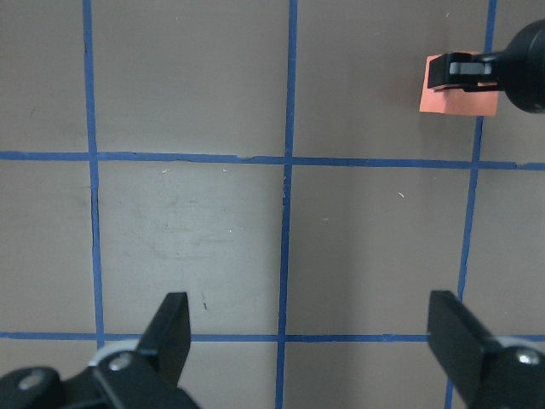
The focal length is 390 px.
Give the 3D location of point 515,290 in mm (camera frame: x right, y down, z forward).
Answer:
(321, 117, 527)

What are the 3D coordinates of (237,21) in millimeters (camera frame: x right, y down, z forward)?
(-47, -218, 472)

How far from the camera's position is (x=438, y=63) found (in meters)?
0.384

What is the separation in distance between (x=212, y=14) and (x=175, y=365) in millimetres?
447

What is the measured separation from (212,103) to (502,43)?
1.230ft

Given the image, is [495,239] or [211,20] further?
[495,239]

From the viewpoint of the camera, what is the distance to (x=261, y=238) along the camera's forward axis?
503 mm

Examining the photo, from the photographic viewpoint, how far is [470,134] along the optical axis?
50.4cm

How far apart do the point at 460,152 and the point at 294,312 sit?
0.297 meters

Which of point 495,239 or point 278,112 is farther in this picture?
point 495,239

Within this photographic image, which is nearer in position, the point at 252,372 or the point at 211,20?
the point at 211,20

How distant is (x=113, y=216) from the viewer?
491mm

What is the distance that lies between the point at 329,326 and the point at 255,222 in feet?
0.553

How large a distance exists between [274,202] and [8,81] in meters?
0.350

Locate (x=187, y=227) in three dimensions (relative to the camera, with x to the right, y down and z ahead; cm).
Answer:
(-11.2, 2.9, 49.7)

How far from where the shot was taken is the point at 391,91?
0.495 metres

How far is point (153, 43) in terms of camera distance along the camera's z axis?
471mm

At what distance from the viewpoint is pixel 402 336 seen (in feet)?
1.722

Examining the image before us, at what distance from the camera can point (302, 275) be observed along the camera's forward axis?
0.510 m

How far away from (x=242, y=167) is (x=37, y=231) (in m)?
0.267

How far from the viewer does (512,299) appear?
1.732ft
